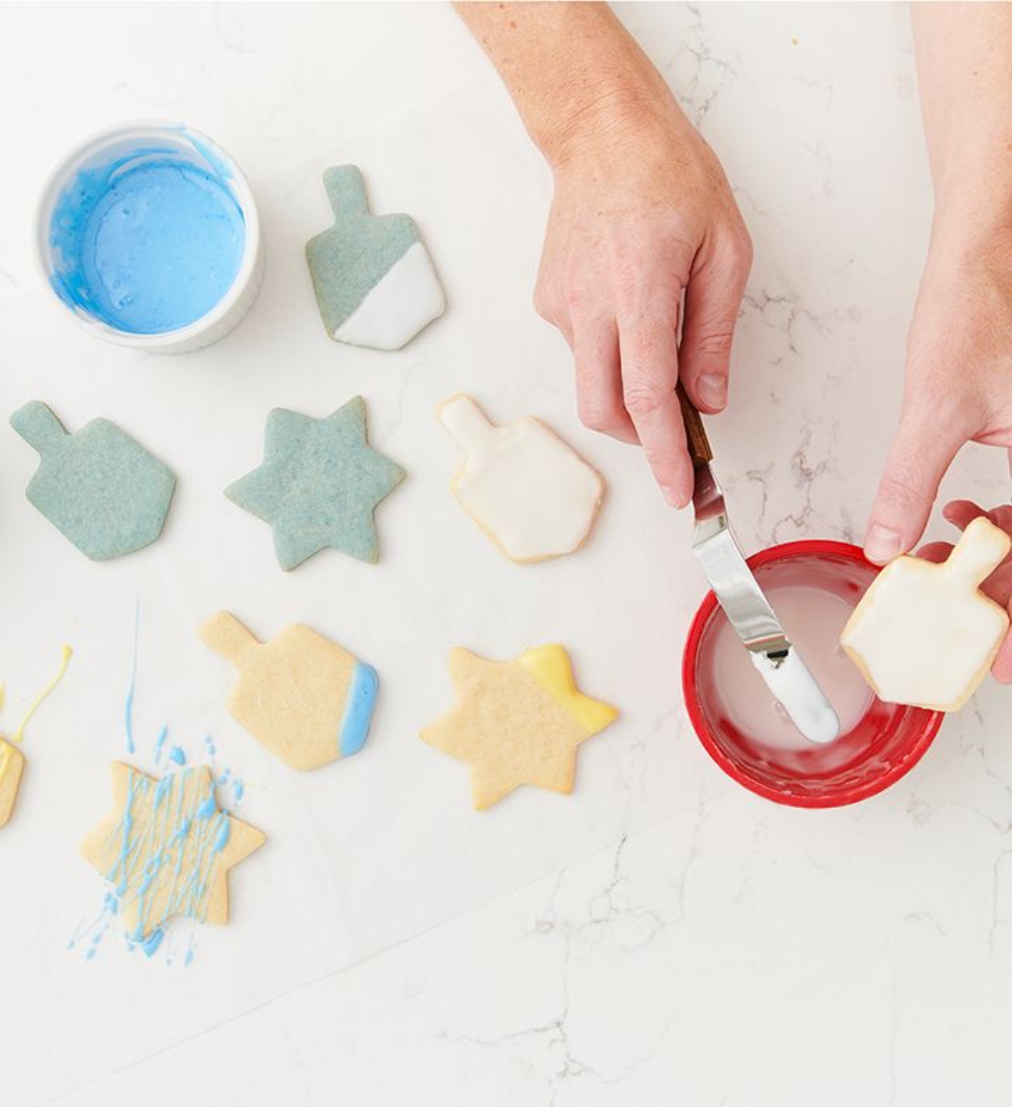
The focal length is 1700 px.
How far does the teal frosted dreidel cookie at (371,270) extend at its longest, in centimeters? 8.4 centimeters
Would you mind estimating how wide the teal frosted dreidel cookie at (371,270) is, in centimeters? 5.1 centimeters
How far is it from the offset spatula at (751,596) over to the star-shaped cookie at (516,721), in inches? 4.7 inches
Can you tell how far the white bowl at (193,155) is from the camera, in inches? 28.2 inches
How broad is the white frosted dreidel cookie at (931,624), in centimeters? 5.6 centimeters
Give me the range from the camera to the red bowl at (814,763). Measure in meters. 0.715 meters
